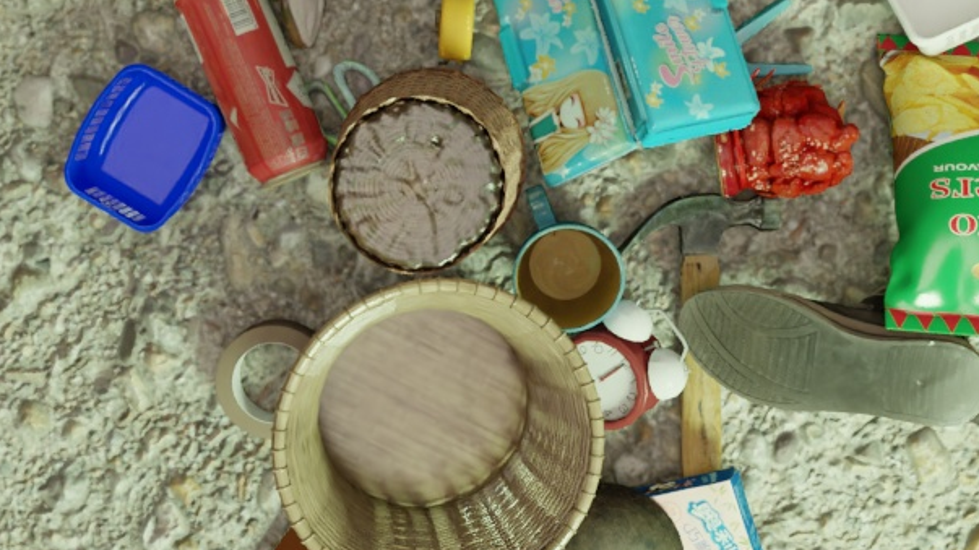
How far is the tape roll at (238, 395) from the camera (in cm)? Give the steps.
Endpoints: (287, 320), (241, 428)
Real size ≈ 9.5 cm
Size in the image = sqrt((287 - 241)^2 + (428 - 320)^2) = 117 px
Focal length ≈ 1490 px
Distance = focal length * real size / size in the image = 1490 * 9.5 / 117 = 121.0 cm
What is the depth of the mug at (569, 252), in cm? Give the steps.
Endpoints: (526, 195), (624, 275)
Real size ≈ 9.9 cm
Size in the image = sqrt((624 - 526)^2 + (275 - 195)^2) = 127 px
Distance = focal length * real size / size in the image = 1490 * 9.9 / 127 = 116.1 cm
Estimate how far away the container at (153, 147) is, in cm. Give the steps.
Endpoints: (182, 84), (105, 212)
Real size ≈ 11.7 cm
Size in the image = sqrt((182 - 105)^2 + (212 - 84)^2) = 149 px
Distance = focal length * real size / size in the image = 1490 * 11.7 / 149 = 117.0 cm
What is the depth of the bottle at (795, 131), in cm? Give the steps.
Endpoints: (714, 137), (858, 137)
Real size ≈ 11.2 cm
Size in the image = 858 - 714 = 144 px
Distance = focal length * real size / size in the image = 1490 * 11.2 / 144 = 115.9 cm
